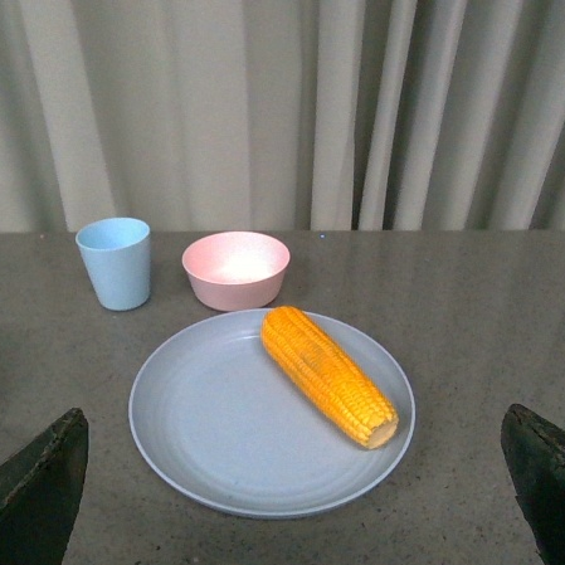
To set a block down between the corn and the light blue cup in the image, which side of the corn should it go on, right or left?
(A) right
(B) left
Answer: B
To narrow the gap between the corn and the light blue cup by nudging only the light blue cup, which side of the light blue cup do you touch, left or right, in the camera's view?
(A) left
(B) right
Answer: A
